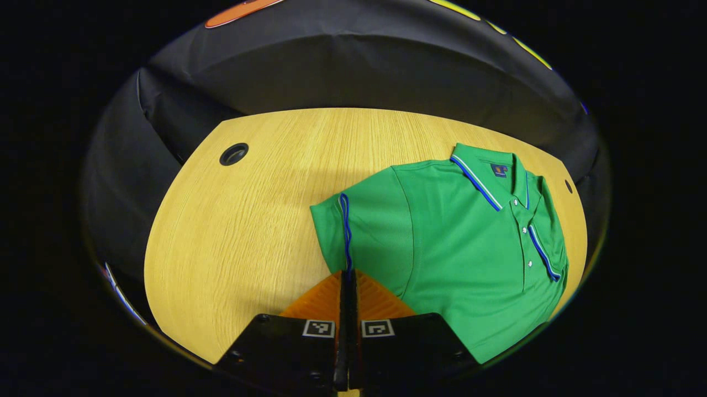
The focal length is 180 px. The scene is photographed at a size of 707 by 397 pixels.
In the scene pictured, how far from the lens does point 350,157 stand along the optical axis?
0.21 m

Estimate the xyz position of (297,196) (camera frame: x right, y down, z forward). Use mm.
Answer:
(-57, -7, 180)

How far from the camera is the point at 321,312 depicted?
7.9 centimetres

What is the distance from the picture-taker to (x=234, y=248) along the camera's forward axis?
0.15 meters

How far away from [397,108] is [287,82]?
200 mm

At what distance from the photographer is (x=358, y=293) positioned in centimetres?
10.1

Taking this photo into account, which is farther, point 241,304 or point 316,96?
point 316,96

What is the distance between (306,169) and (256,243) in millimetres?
110

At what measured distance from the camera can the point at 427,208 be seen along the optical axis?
0.17 metres

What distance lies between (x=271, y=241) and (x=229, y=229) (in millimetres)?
58

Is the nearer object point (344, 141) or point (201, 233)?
point (201, 233)

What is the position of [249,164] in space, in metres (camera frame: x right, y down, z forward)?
(-0.138, -0.058, 0.205)

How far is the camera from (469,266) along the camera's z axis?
5.17 inches

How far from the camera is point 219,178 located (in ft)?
0.64

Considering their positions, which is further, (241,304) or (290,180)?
(290,180)

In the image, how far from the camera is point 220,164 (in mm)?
209

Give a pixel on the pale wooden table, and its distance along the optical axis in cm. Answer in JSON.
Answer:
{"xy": [243, 231], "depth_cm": 15.7}

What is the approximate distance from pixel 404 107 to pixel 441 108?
0.07m
